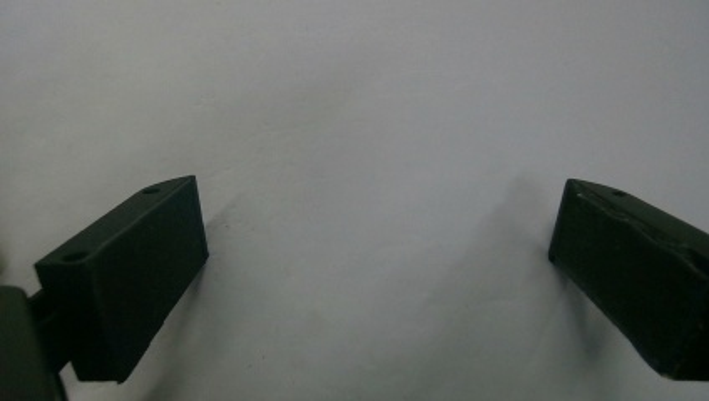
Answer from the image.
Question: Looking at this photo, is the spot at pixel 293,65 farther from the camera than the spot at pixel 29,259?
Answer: yes

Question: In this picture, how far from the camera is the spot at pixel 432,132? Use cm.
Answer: 11.6 cm

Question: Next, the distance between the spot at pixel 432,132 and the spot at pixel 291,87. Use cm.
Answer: 4.9 cm

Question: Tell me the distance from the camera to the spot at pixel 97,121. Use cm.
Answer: 11.4 cm

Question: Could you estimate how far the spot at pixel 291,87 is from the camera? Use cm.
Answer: 12.2 cm

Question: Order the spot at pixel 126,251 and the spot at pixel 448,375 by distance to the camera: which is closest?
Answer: the spot at pixel 126,251

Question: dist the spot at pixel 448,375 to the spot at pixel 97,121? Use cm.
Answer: 12.7 cm

